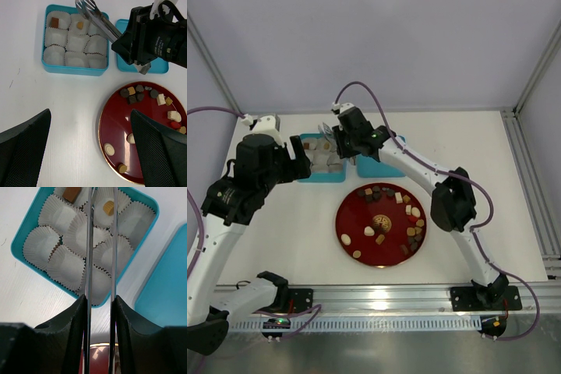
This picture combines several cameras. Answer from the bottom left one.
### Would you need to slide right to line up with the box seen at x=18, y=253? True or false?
False.

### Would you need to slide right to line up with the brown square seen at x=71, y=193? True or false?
False.

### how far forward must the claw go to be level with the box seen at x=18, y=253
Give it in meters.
0.126 meters.

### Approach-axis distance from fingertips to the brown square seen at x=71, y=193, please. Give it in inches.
8.4 inches.

